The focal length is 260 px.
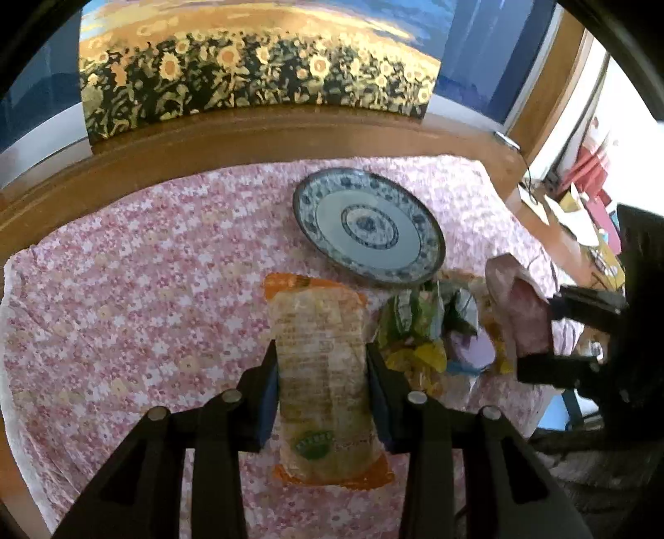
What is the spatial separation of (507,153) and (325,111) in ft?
1.865

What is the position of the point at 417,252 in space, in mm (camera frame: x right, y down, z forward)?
(107, -33, 263)

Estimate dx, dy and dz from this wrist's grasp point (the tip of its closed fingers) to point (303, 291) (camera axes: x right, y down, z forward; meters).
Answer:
(-0.008, -0.031, -0.012)

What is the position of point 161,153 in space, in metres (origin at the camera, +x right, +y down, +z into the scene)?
(-0.157, -0.128, 0.190)

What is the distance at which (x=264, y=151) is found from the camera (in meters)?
0.250

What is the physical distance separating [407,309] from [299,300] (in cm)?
9.3

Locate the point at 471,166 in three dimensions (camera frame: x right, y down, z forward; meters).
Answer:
(0.304, -0.234, 0.407)

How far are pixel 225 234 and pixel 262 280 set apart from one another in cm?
6.0

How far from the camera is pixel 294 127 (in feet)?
0.797

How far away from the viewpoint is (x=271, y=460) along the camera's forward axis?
130 mm

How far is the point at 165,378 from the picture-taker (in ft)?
0.468

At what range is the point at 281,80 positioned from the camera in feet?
0.726

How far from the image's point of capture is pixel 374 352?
107mm

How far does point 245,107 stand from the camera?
0.756 ft

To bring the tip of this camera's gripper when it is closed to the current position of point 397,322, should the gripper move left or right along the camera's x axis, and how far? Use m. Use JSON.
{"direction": "right", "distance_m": 0.056}

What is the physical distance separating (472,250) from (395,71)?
280mm

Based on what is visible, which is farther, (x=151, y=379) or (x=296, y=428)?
(x=151, y=379)

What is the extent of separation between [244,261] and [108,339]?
0.449ft

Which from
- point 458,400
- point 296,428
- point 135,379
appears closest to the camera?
point 296,428

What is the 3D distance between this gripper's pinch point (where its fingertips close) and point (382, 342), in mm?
76

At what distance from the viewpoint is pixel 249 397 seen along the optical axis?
0.078 m

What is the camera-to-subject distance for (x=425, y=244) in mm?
270

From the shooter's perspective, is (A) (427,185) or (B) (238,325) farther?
(A) (427,185)

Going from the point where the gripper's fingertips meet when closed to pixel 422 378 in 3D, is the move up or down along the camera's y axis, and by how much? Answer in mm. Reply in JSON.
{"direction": "down", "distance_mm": 37}

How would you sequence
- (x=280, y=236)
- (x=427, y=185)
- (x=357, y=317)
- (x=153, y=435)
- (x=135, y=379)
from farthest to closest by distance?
(x=427, y=185), (x=280, y=236), (x=135, y=379), (x=357, y=317), (x=153, y=435)
